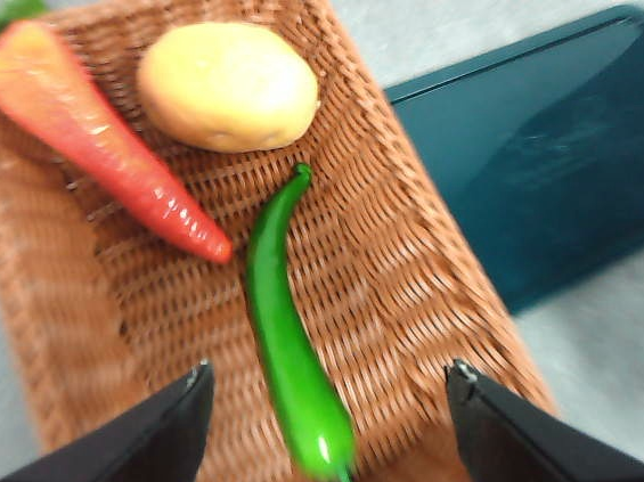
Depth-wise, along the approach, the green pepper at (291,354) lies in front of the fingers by 9.5 cm.
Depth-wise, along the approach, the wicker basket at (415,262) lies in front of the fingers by 12.9 cm.
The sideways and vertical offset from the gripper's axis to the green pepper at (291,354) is 1.9 cm to the left and 4.6 cm down.
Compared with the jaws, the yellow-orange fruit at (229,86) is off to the left.
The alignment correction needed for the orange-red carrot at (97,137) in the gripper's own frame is 10.6 cm to the left and 4.7 cm up.
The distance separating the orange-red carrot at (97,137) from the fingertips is 17.1 cm.
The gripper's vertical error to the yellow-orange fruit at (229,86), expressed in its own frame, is 6.9 cm up.
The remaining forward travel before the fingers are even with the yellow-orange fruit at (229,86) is 14.8 cm.
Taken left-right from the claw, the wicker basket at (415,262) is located 4.2 cm to the right.
